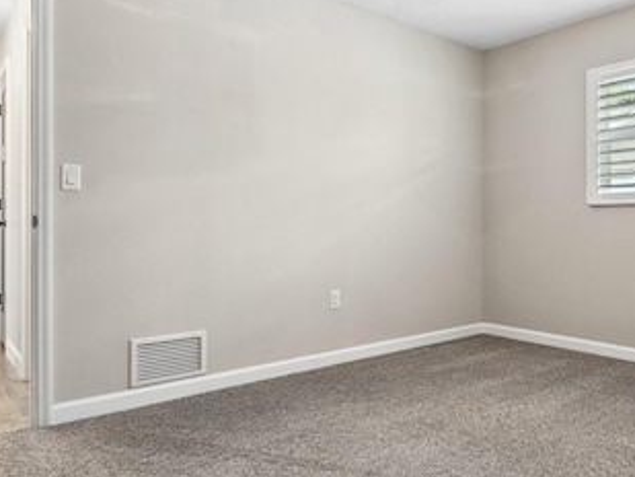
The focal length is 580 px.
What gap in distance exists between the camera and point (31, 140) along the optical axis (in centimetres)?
277

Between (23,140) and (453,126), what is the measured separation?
292cm

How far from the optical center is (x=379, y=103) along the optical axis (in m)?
3.96

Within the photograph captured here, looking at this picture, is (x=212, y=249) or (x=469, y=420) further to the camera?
(x=212, y=249)

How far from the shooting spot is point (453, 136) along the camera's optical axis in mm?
4409

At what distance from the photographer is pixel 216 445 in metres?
2.43

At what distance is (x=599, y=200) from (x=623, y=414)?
166cm

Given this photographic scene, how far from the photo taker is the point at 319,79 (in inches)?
143

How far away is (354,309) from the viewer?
3.86 m

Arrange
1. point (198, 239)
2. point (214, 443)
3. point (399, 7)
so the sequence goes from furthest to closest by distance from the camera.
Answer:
point (399, 7) → point (198, 239) → point (214, 443)

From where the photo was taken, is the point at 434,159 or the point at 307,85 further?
the point at 434,159

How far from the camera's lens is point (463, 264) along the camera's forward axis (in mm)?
4517

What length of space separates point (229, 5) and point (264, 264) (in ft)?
4.80

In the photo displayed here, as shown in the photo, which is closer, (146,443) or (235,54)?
(146,443)

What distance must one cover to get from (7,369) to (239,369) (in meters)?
1.65

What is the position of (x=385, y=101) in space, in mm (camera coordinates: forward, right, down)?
(3992, 496, -963)

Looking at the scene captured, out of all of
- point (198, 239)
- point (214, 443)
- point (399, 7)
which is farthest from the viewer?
point (399, 7)

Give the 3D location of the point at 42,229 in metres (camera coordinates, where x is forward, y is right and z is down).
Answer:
(2.72, -1.19, -0.05)

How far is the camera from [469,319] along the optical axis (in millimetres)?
4559

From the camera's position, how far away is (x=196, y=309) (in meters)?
3.16

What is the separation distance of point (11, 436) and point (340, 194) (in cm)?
214

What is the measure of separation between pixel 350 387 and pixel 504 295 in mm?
1856

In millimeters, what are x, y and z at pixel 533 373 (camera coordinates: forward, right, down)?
(3369, 1319, 812)
